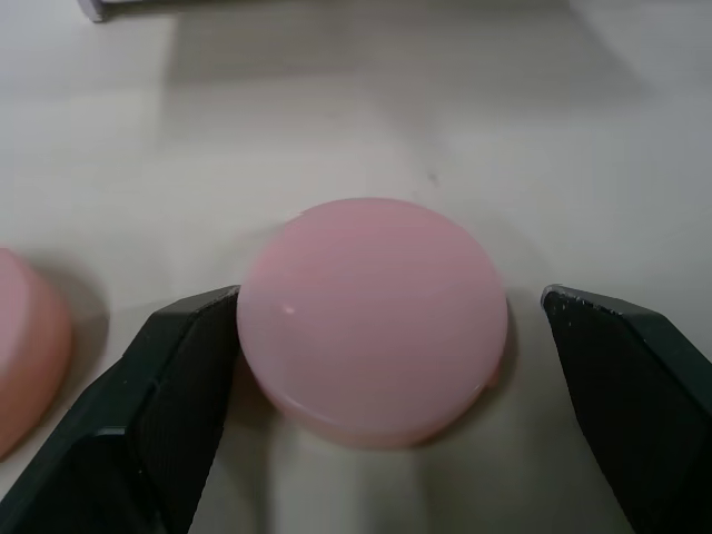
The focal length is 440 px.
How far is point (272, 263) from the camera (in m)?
0.093
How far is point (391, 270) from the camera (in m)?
0.090
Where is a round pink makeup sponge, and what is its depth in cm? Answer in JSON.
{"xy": [372, 306], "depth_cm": 8.6}
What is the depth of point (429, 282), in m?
0.089
